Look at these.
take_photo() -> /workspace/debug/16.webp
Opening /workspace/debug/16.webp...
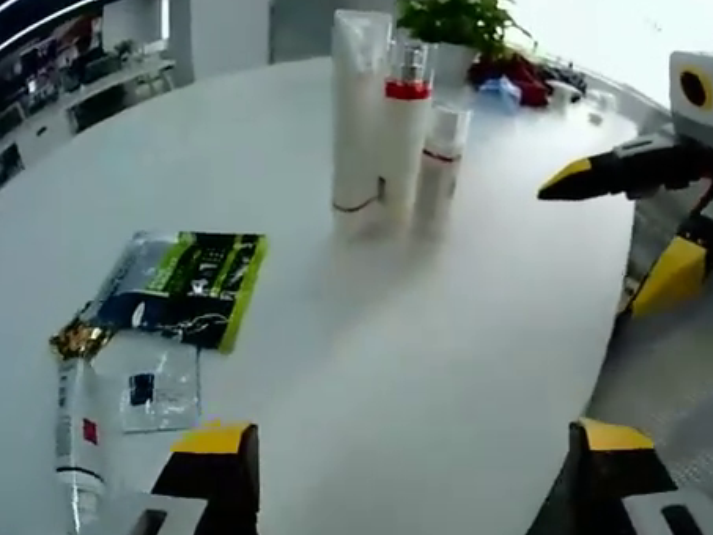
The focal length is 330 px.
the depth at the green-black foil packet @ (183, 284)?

I'd say 246 millimeters.

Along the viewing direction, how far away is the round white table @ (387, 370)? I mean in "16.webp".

201 millimeters or so.

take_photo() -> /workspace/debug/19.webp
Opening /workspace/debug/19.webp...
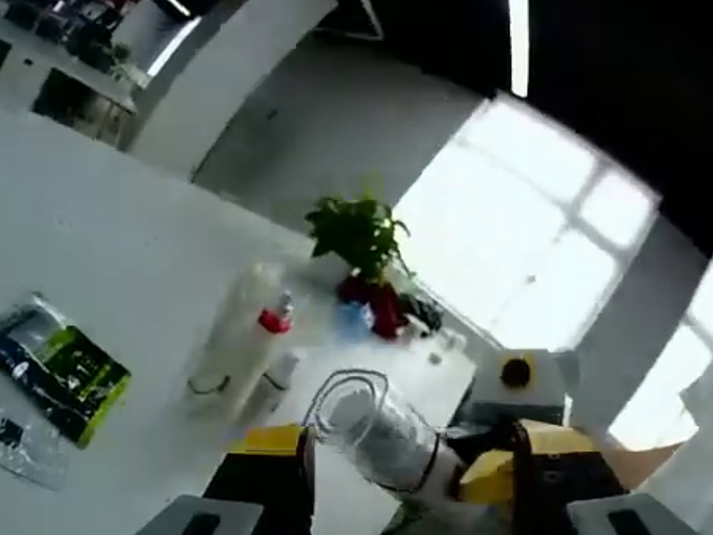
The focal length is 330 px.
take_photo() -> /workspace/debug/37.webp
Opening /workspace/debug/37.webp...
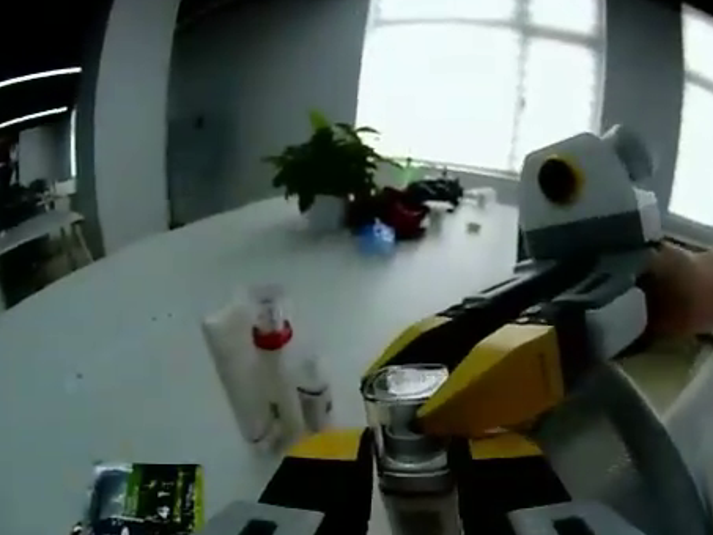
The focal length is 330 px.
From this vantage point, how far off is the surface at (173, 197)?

The depth is 3015 millimeters.

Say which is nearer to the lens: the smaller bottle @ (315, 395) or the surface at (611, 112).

The smaller bottle @ (315, 395) sits closer.

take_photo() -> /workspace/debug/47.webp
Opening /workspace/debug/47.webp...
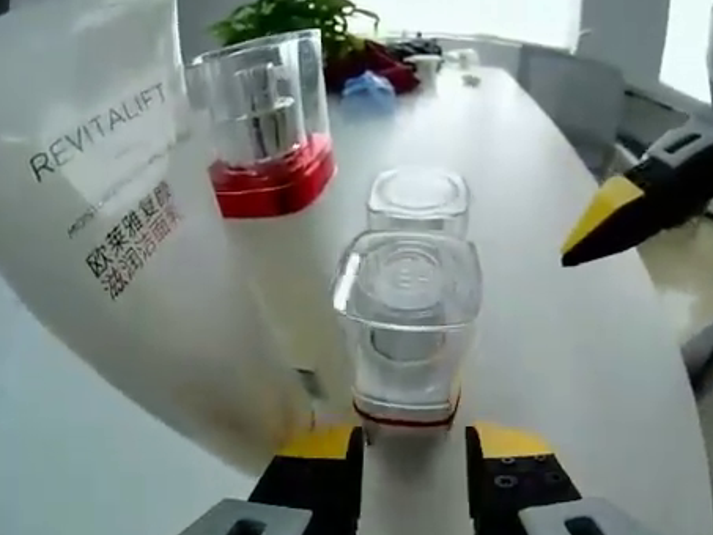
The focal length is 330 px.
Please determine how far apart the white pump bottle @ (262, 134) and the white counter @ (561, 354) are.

Estimated: 196 millimeters.

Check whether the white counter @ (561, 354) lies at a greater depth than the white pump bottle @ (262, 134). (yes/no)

Yes

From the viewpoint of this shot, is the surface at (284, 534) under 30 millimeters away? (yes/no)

No

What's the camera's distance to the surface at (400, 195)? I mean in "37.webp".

The surface at (400, 195) sits about 1111 millimeters away.

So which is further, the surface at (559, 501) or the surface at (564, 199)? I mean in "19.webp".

My answer is the surface at (564, 199).

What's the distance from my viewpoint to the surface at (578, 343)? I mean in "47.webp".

Around 174 millimeters.

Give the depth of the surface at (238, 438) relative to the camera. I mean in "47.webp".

78 millimeters, roughly.

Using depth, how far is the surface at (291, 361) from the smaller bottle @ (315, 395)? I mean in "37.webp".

42 millimeters or so.

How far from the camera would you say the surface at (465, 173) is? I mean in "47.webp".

The depth is 359 millimeters.

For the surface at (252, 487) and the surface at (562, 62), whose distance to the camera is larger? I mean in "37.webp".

The surface at (562, 62), by depth.

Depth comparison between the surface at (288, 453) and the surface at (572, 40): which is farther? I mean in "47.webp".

The surface at (572, 40) sits farther back.

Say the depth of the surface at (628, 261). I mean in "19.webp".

About 1842 millimeters.

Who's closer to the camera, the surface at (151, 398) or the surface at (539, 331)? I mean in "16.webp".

Pretty sure it's the surface at (151, 398).

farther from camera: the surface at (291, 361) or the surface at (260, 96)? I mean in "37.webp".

The surface at (260, 96) is the farther one.

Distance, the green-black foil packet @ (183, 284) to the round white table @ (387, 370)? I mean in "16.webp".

Estimated: 176 millimeters.

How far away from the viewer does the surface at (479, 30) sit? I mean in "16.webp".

Roughly 696 millimeters.

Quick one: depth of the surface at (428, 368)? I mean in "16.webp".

That's 201 millimeters.

